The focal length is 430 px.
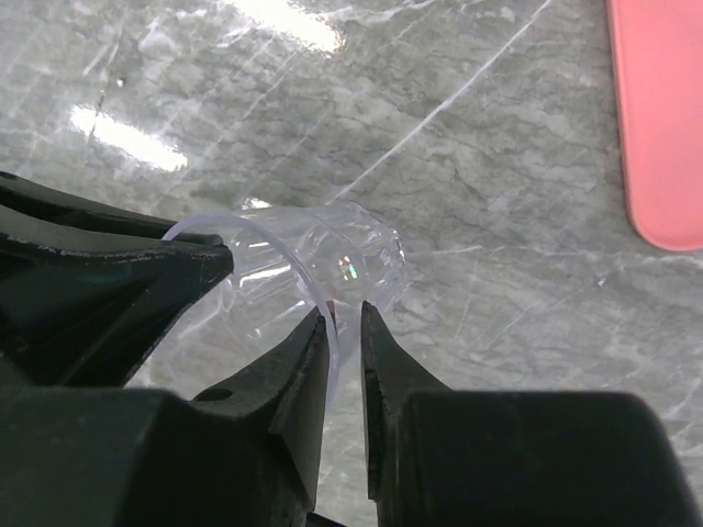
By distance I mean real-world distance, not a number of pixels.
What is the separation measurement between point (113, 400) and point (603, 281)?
30.6 cm

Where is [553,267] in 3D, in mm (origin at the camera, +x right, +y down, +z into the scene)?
(126, 4, 281)

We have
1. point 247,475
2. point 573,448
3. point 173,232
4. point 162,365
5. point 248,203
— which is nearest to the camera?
point 573,448

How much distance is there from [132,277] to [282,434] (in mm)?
92

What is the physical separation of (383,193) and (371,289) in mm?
61

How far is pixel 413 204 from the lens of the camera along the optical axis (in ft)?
0.90

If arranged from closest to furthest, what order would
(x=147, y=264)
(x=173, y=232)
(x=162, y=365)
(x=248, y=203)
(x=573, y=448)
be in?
(x=573, y=448) < (x=147, y=264) < (x=173, y=232) < (x=248, y=203) < (x=162, y=365)

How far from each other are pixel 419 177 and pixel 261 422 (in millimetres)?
231

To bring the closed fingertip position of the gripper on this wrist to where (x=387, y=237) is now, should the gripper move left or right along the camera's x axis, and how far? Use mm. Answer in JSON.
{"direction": "right", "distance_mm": 23}

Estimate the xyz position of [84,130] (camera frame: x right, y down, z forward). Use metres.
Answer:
(-0.176, -0.083, 0.272)

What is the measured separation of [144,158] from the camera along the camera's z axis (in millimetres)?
275

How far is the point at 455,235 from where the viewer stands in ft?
0.91

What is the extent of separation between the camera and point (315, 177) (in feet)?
0.89

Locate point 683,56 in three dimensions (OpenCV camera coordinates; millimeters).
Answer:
(177, -112, 234)

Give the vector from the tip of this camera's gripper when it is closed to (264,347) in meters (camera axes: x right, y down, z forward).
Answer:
(-0.064, 0.044, 0.165)

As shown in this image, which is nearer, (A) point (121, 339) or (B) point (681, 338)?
(A) point (121, 339)

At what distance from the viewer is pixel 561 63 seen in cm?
24.2

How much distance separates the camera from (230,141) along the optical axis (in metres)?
0.27

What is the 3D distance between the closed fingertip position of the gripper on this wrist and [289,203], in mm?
146

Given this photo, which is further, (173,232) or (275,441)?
(173,232)

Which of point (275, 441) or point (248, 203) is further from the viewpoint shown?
point (248, 203)

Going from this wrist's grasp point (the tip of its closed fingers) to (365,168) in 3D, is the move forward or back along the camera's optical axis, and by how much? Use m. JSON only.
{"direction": "forward", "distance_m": 0.119}

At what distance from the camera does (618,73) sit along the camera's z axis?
23.5cm

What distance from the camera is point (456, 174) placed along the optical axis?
266 millimetres

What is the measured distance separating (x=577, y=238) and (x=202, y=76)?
0.828 feet

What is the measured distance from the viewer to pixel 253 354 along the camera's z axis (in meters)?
0.32

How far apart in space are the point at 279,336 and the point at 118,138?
6.59 inches
